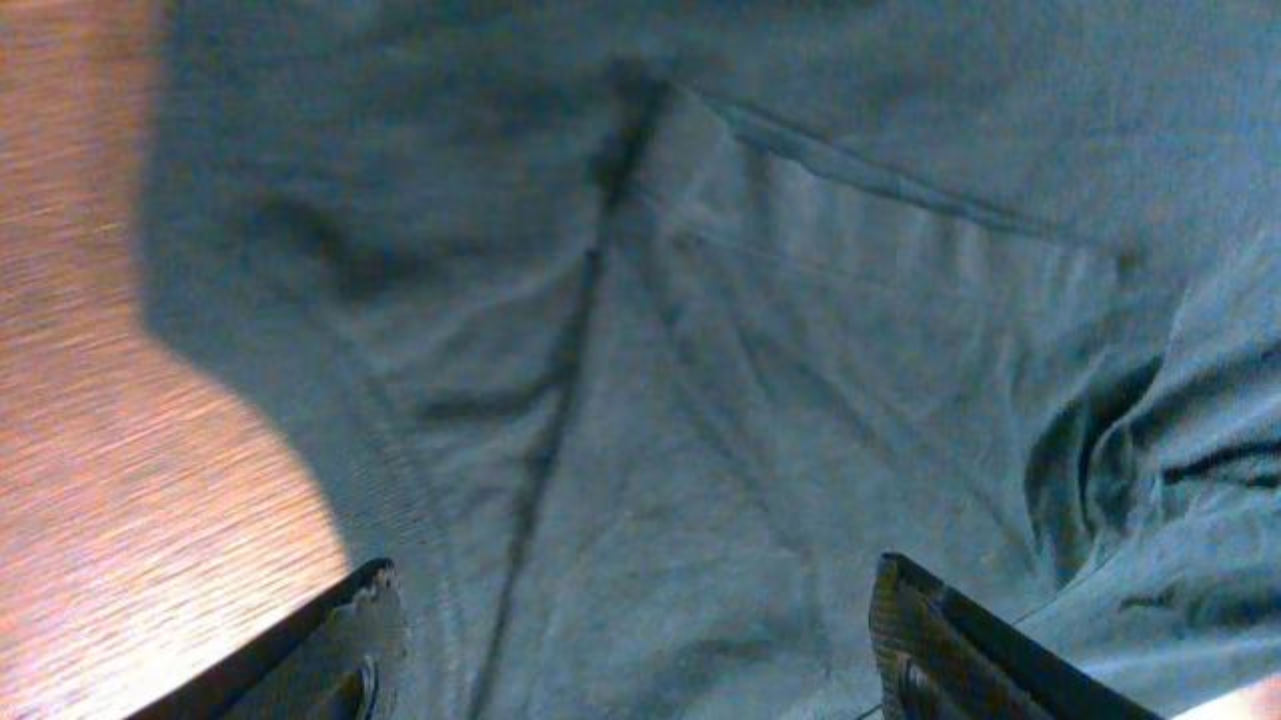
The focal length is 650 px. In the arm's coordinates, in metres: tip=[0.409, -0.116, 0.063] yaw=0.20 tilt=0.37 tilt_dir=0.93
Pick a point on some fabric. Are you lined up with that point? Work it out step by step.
Fabric: at (709, 297)
Going straight down, the gripper lands at: (560, 432)
Error right in the image ≈ 0.040 m
Error up in the image ≈ 0.034 m
Image right, in the arm's axes = (cos(yaw), sin(yaw)) = (cos(0.20), sin(0.20)) = (0.980, 0.199)
Image up, in the arm's axes = (-sin(yaw), cos(yaw)) = (-0.199, 0.980)
Move = error right × image right + error up × image up = 0.040 × (0.980, 0.199) + 0.034 × (-0.199, 0.980) = (0.032, 0.041) m
New position = tip + move = (0.409, -0.116) + (0.032, 0.041) = (0.441, -0.075) m
Length of the move = √(0.032² + 0.041²) = 0.052 m
Lined up (within 0.02 m)? 0.052 ≥ 0.02, so no
